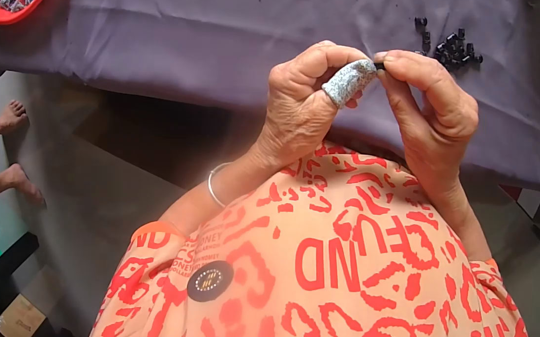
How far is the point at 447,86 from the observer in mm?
181

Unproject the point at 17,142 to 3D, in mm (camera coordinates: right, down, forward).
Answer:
(-1040, -94, 927)

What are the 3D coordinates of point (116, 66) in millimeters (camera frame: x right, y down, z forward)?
(-184, -123, 316)

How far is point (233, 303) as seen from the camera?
177 mm

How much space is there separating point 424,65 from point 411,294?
15.8cm

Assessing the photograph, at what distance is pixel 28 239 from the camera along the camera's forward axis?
1.070 m

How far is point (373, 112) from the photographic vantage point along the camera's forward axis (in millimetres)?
305

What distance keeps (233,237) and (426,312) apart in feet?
0.479

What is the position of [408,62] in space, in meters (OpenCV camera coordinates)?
(0.102, -0.075, 0.193)

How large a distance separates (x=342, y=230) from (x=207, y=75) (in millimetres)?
214

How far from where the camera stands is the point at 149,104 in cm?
59.4

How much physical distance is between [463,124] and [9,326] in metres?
2.185

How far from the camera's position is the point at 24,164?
0.967 metres

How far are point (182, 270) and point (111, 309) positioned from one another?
0.068 meters

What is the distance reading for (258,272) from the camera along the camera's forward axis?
0.635ft

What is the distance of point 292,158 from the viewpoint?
25.6 cm

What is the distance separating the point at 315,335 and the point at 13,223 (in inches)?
79.08

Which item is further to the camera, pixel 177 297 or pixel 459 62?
pixel 459 62

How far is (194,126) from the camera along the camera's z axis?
0.583 meters
